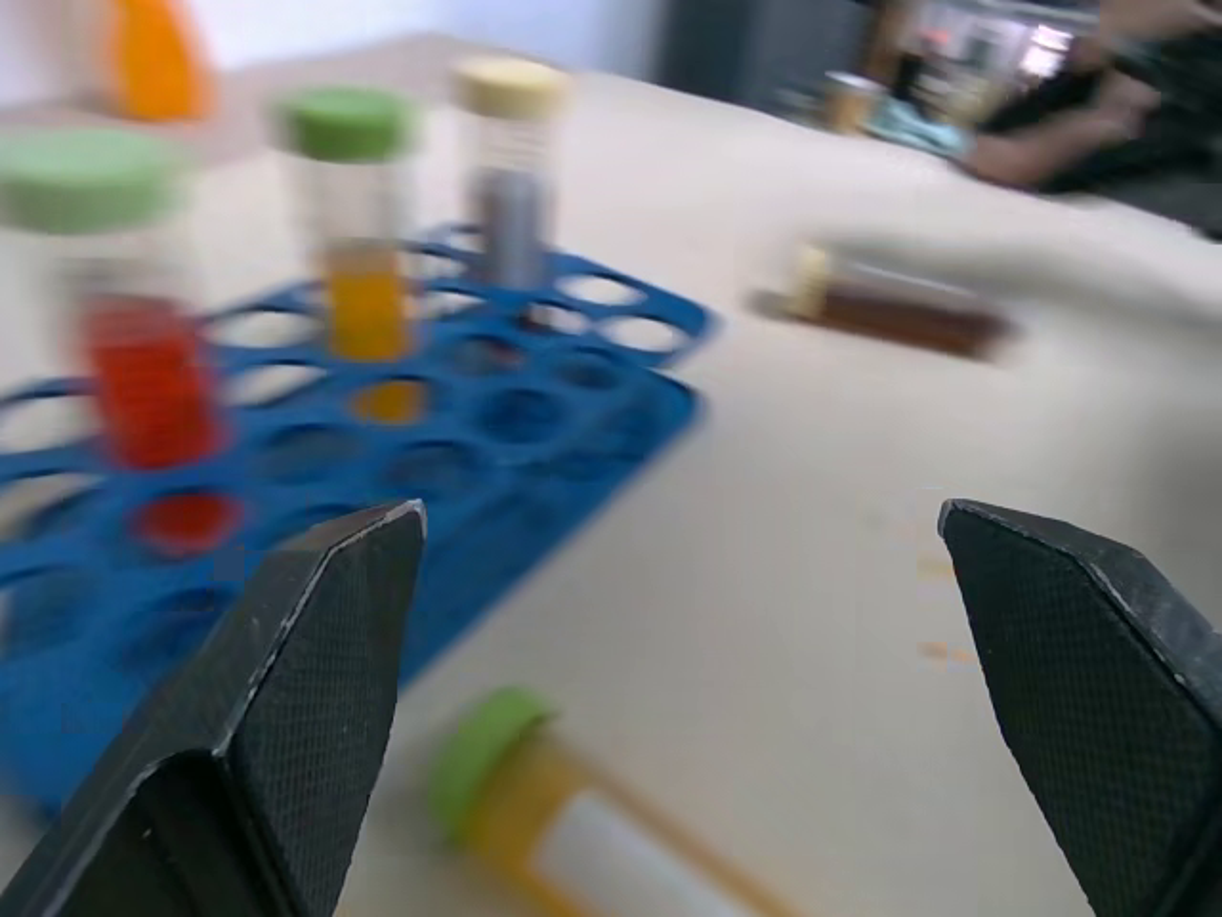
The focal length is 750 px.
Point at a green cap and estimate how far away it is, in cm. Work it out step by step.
Pixel: (506, 715)
Edge pixels: (433, 817), (528, 690)
Apparent span = sqrt((528 - 433)^2 + (817 - 690)^2) = 159 px
Physical span: about 3.4 cm
Depth = focal length * physical span / apparent span = 750 * 3.4 / 159 = 16.0 cm
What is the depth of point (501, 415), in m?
0.235
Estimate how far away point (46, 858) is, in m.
0.050
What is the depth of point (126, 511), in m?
0.183
